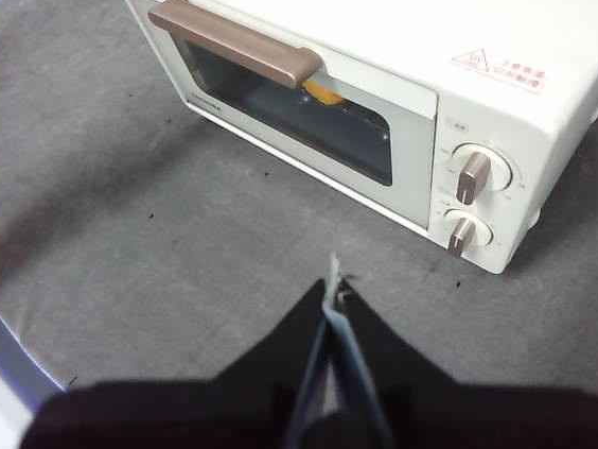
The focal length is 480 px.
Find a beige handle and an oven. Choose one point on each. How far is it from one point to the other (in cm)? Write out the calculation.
Beige handle: pixel (234, 42), depth ≈ 30.4 cm
Oven: pixel (431, 40), depth ≈ 26.7 cm
Gap in the image plane ≈ 11.7 cm
Depth gap = 30.4 - 26.7 = 3.7 cm
Total distance = √(gap in the image plane² + depth gap²) = √(11.7² + 3.7²) = 12.3 cm
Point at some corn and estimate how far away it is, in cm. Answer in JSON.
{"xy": [324, 91], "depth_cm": 32.9}
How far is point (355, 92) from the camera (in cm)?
29.9
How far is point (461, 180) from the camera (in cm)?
27.1
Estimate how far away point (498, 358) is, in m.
0.37
